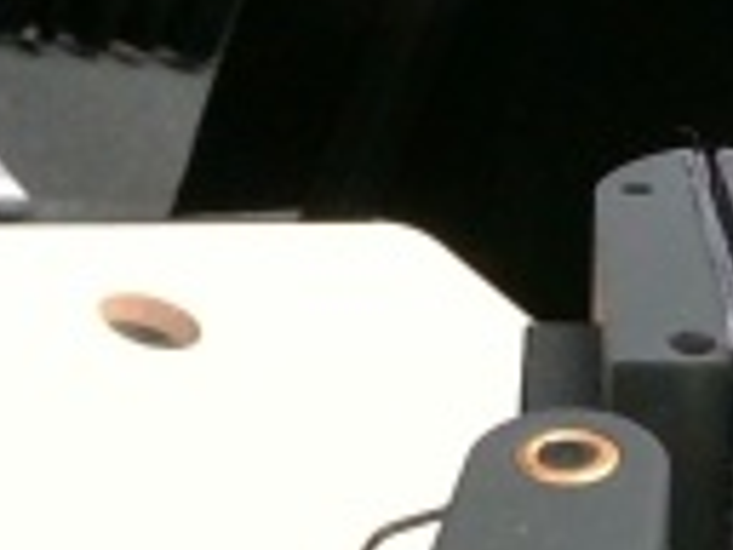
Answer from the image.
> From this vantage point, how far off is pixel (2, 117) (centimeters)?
I'd estimate 235 centimeters.
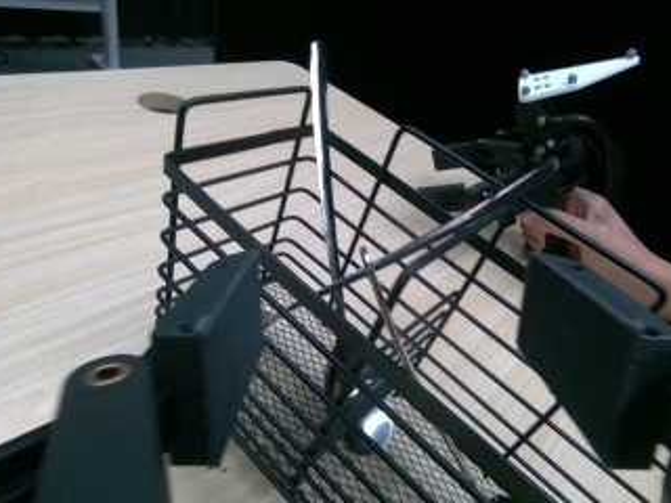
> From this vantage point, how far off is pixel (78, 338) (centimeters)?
I'd estimate 24 centimeters.
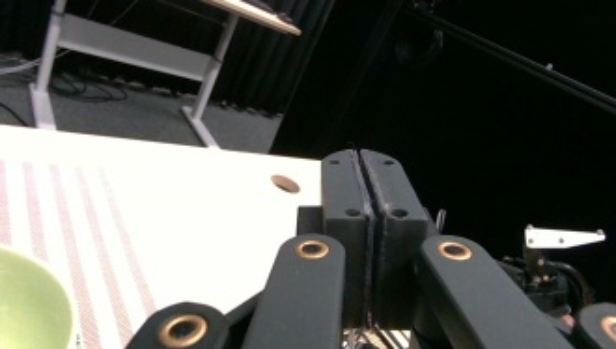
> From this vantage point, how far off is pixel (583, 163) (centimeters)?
I'd estimate 122 centimeters.
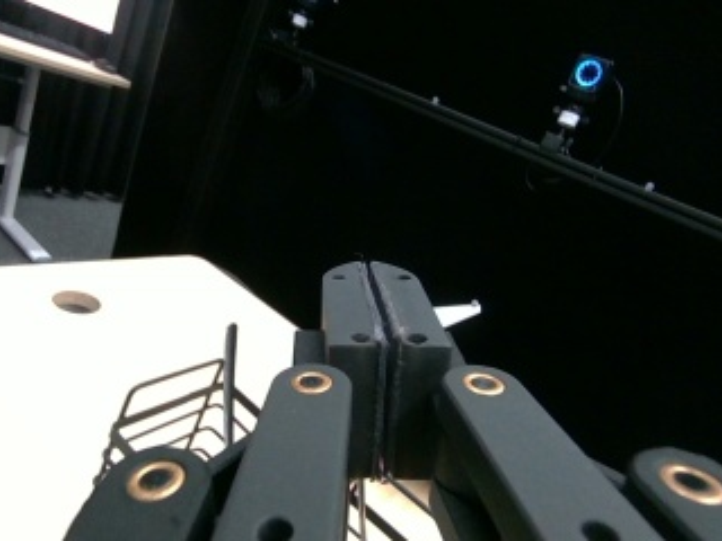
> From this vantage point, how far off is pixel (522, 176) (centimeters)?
I'd estimate 129 centimeters.
